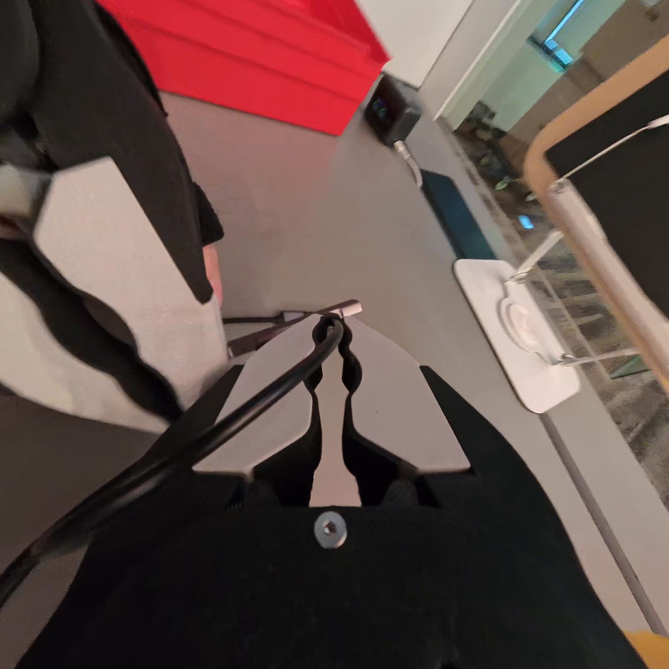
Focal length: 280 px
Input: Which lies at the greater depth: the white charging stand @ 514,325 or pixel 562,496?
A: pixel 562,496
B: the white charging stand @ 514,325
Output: B
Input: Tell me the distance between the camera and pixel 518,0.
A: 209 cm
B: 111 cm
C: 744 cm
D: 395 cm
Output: A
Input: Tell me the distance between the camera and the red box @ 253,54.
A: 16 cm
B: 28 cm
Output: B
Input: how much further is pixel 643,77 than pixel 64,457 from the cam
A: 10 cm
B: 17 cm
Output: A
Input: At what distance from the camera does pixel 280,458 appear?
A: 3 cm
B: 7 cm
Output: B
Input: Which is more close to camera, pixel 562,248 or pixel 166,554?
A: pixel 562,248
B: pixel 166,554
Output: B
